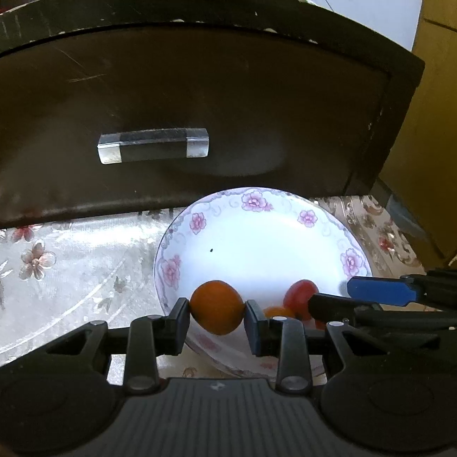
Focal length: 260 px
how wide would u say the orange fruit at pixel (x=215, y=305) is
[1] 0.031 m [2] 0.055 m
[1] 0.031 m
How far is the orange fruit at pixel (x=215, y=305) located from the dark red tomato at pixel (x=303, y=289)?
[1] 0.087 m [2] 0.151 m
[1] 0.087 m
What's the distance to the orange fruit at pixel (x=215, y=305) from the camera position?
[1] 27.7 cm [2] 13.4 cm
[2] 13.4 cm
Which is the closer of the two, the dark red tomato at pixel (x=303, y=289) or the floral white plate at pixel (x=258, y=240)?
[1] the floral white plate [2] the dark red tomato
[2] the dark red tomato
